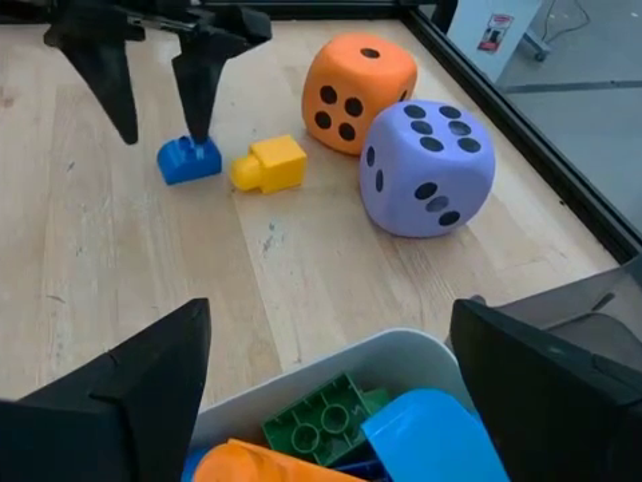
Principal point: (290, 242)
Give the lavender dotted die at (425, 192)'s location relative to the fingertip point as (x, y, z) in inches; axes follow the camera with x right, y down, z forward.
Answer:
[3.2, -2.1, 7.5]
